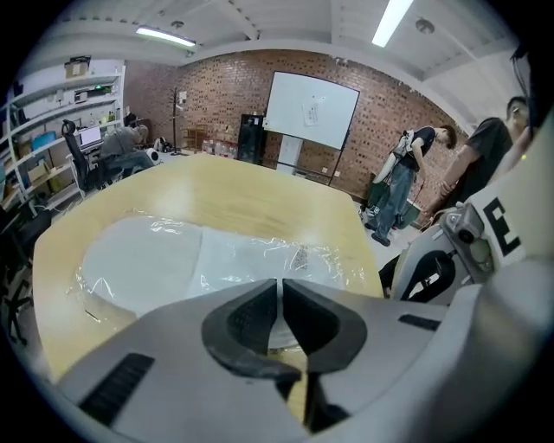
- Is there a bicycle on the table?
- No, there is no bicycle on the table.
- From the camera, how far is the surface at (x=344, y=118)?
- 4.8 feet
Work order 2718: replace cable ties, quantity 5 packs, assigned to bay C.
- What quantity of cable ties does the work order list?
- 5 packs
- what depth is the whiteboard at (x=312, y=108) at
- 4.9 feet
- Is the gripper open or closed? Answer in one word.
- Closed
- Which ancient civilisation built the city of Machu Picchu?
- The Inca
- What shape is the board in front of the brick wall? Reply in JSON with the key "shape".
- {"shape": "rectangle"}
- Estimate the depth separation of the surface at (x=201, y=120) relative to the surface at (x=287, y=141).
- 1.4 feet
